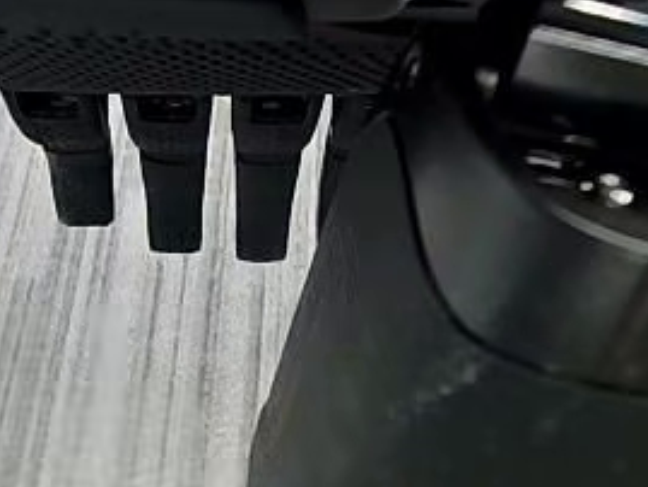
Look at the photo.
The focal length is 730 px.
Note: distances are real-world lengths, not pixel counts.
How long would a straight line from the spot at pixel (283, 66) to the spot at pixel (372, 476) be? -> It comes to 4.2 centimetres.
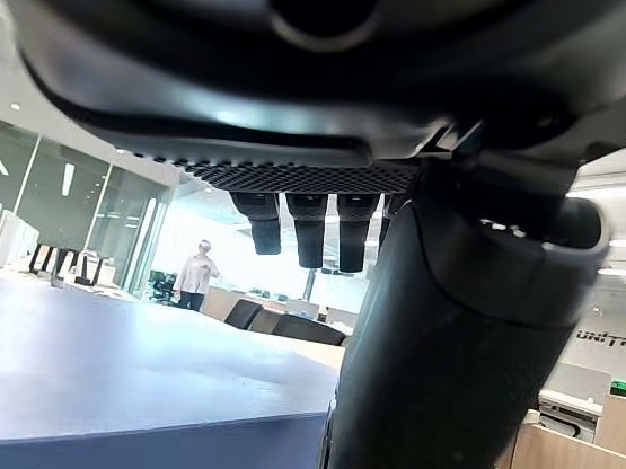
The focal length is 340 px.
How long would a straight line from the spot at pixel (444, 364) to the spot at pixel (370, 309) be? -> It comes to 1.8 centimetres.
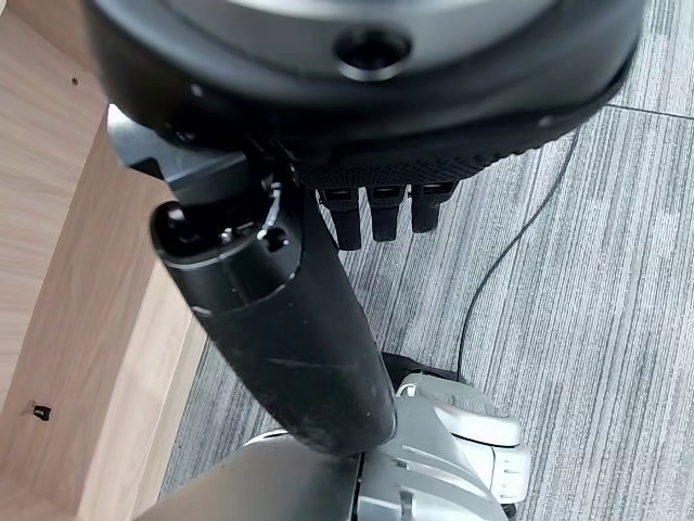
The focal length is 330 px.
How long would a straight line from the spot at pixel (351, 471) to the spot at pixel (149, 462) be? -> It comes to 59.8 centimetres.
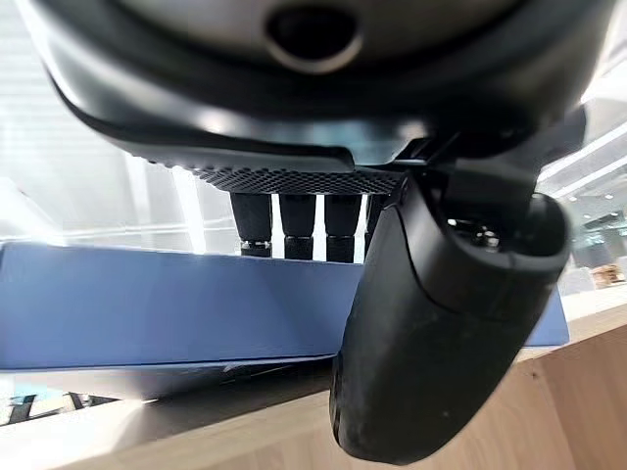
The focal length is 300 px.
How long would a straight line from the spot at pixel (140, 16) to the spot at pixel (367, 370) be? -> It comes to 7.8 centimetres.
